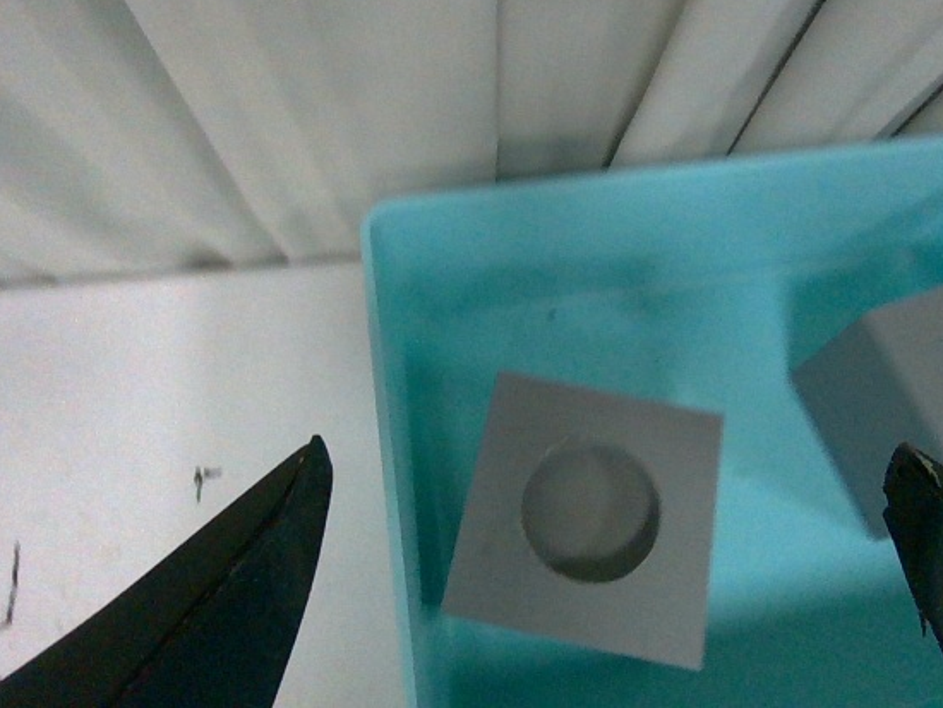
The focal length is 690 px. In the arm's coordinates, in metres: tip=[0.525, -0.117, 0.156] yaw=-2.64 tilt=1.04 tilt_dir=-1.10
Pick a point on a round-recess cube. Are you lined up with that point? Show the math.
Round-recess cube: at (506, 573)
Going straight down, the gripper lands at: (520, 586)
Gap right in the picture ≈ -0.005 m
Gap up in the picture ≈ 0.004 m
Picture right, in the arm's axes = (cos(yaw), sin(yaw)) = (cos(-2.64), sin(-2.64)) = (-0.877, -0.481)
Picture up, in the arm's axes = (-sin(yaw), cos(yaw)) = (0.481, -0.877)
Move = gap right * picture right + gap up * picture up = -0.005 * (-0.877, -0.481) + 0.004 * (0.481, -0.877) = (0.006, -0.001) m
Goal = tip + move = (0.525, -0.117) + (0.006, -0.001) = (0.531, -0.118) m
Length of the move = sqrt(0.006^2 + (-0.001)^2) = 0.006 m
Lined up (within 0.02 m)? 0.006 < 0.02, so yes
